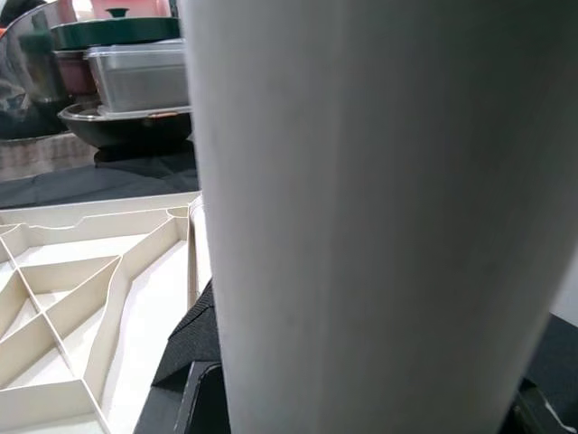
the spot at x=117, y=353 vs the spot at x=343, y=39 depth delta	250 millimetres
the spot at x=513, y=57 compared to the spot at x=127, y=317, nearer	The spot at x=513, y=57
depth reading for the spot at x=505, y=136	40 millimetres
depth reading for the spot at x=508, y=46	37 millimetres
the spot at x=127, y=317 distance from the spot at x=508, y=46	352 millimetres
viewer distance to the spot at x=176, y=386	65 millimetres
